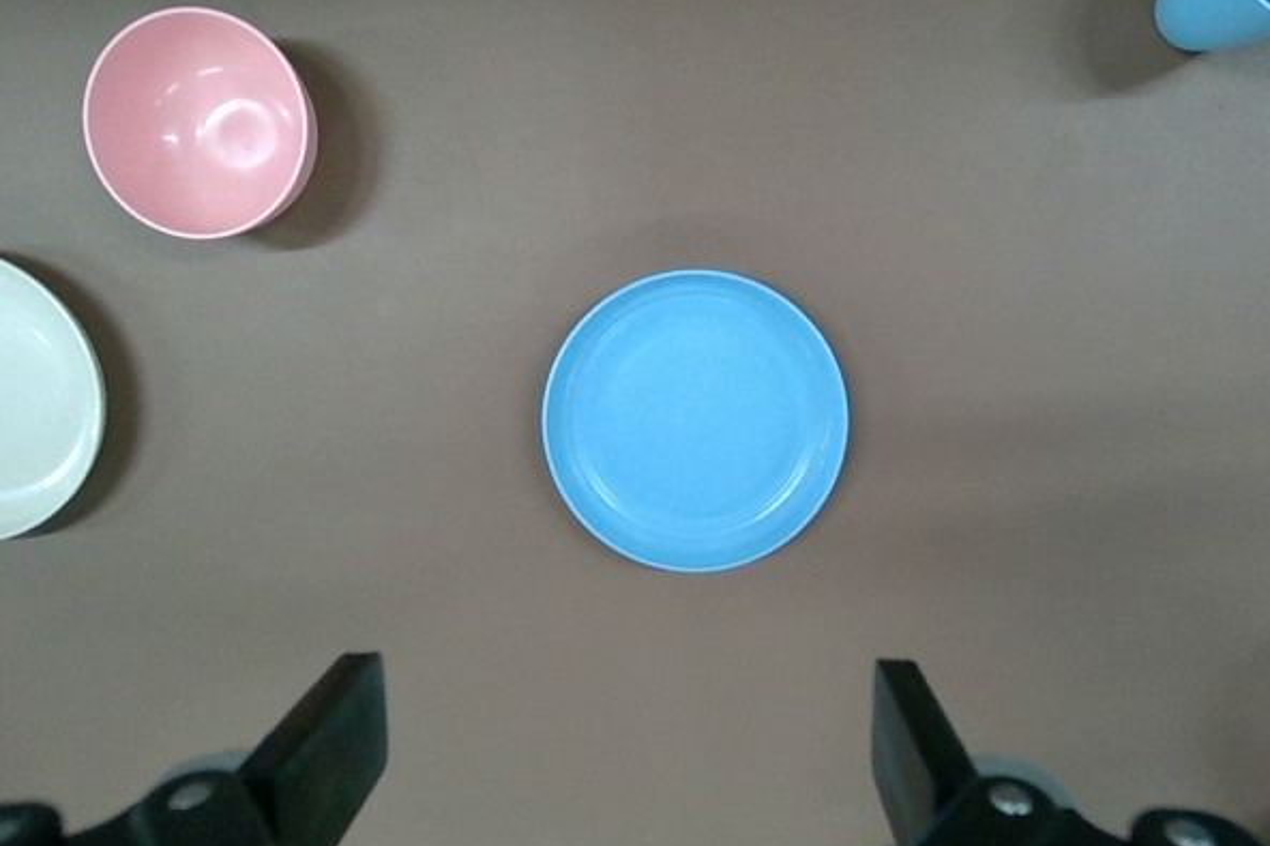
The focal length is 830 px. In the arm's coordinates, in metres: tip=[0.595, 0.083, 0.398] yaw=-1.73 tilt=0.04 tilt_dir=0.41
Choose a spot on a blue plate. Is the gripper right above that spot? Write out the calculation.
Blue plate: pixel (696, 419)
Where the gripper would land: (684, 420)
Gap right in the picture ≈ 0.008 m
Gap up in the picture ≈ 0.000 m
Picture right, in the arm's axes = (cos(yaw), sin(yaw)) = (cos(-1.73), sin(-1.73)) = (-0.159, -0.987)
Picture up, in the arm's axes = (-sin(yaw), cos(yaw)) = (0.987, -0.159)
Move = gap right × picture right + gap up × picture up = 0.008 × (-0.159, -0.987) + 0.000 × (0.987, -0.159) = (-0.001, -0.008) m
Goal = tip + move = (0.595, 0.083) + (-0.001, -0.008) = (0.594, 0.075) m
Distance to move = √((-0.001)² + (-0.008)²) = 0.008 m
Lined up (within 0.02 m)? 0.008 < 0.02, so yes
